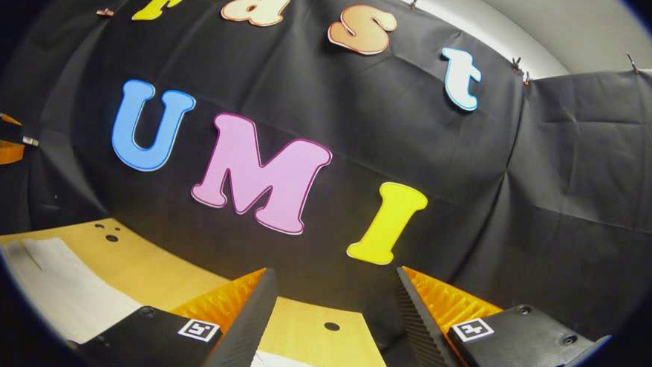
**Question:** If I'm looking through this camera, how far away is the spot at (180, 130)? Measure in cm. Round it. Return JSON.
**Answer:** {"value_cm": 62}

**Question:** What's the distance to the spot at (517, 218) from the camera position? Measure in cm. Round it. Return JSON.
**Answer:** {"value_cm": 65}

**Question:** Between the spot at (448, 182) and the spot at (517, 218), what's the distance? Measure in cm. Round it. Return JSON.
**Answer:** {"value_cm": 33}

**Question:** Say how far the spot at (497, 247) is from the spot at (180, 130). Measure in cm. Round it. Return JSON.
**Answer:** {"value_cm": 115}

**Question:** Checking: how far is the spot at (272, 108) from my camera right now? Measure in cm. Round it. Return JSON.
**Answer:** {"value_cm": 63}

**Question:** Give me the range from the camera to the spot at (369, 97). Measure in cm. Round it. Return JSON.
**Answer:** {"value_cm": 64}

